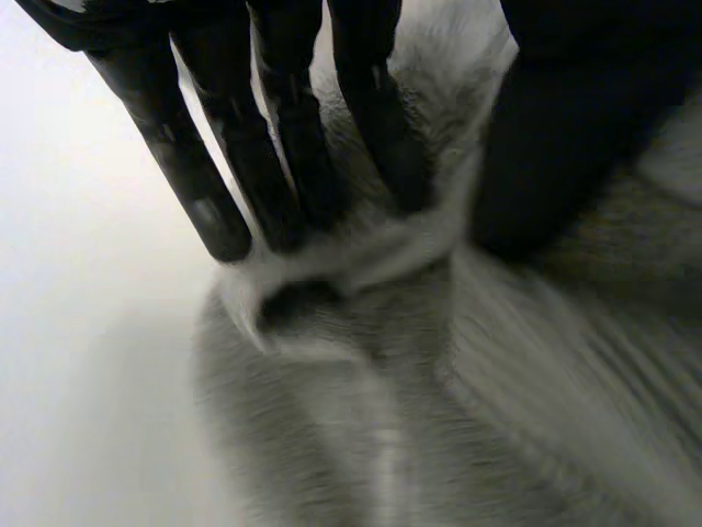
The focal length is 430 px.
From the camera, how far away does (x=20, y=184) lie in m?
0.49

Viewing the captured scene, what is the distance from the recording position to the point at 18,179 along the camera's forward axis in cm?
49.6
